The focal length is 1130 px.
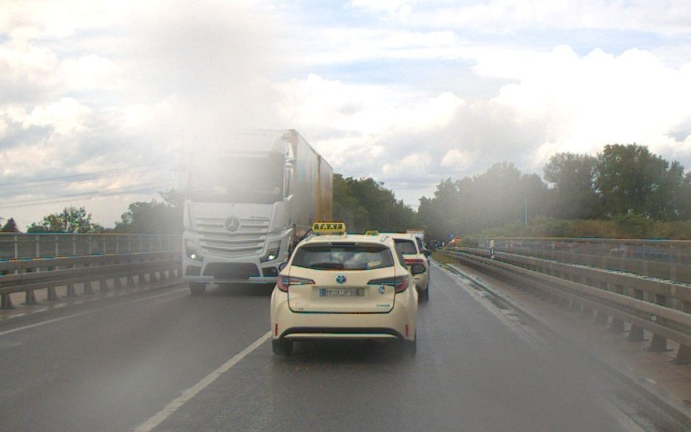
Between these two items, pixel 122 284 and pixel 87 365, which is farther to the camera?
pixel 122 284

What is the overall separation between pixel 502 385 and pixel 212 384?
113 inches

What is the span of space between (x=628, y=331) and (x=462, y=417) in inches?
296

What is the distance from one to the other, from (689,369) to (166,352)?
6.43 m

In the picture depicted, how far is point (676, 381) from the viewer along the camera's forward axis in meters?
10.7

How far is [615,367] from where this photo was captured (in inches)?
478

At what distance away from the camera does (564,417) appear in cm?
925

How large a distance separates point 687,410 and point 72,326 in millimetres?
11233

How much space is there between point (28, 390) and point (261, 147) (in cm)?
1827

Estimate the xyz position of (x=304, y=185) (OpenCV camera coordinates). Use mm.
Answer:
(-1137, -799, 31455)

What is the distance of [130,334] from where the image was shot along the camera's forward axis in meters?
16.7

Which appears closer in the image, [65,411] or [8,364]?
[65,411]

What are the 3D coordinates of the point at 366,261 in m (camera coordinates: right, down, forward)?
(0.25, 0.50, 13.04)

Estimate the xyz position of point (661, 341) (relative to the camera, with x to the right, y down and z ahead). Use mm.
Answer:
(3812, 1446, 13439)

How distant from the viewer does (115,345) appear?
1519 centimetres

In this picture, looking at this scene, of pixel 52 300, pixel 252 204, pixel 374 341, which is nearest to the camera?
pixel 374 341

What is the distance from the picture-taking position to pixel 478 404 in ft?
32.6

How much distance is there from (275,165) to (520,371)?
54.9ft

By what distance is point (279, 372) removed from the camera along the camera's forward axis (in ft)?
40.6

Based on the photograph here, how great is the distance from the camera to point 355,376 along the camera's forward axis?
12021 mm

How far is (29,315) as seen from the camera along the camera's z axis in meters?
19.3

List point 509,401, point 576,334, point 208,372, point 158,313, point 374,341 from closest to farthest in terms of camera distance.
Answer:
point 509,401
point 208,372
point 374,341
point 576,334
point 158,313

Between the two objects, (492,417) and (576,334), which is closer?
(492,417)
